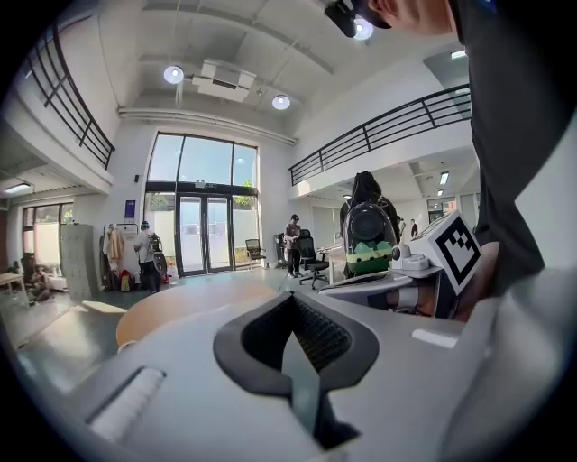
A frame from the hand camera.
(1) Depth of pixel column 343, row 108 from the viewer? Reply in plain English.
Solution: Its depth is about 10.1 ft.
(2) Depth of pixel column 216, row 244 minus depth of pixel column 379, row 113? Reply in plain English.
Solution: Something like 4.7 ft.
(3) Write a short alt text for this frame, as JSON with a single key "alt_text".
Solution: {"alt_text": "Wide-angle gripper camera view of a bright two-level room with people standing around"}
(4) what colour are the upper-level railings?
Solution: The railings are black.
(5) Camera-wise, pixel column 225, row 264 or pixel column 361, row 124, which is closer? Reply in plain English.
Solution: It looks like pixel column 361, row 124 is nearer.
(6) Please report the distance between the lens and the table at column 179, row 307. Reply in plain English.
Solution: Approximately 2.0 ft.
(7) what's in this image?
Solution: A fisheye view over a gripper shows a bright, high-ceilinged room with tall glass doors, a light wooden table, office chairs and several people.
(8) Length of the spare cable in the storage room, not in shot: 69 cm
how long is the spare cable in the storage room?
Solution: 69 cm
